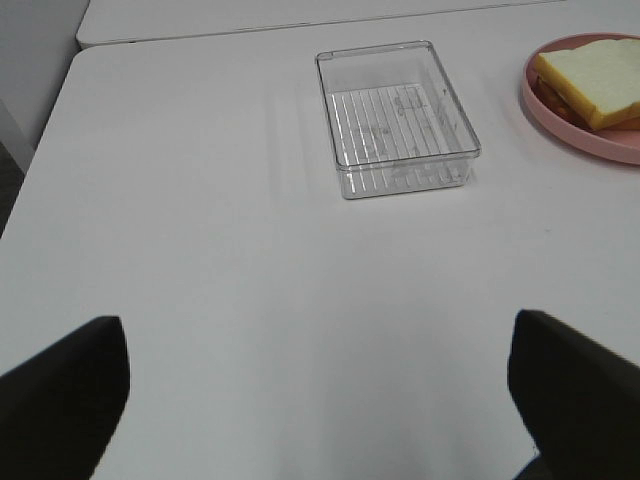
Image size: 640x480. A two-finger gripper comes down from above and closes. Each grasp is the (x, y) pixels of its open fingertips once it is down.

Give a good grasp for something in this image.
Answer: [[423, 116], [472, 111]]

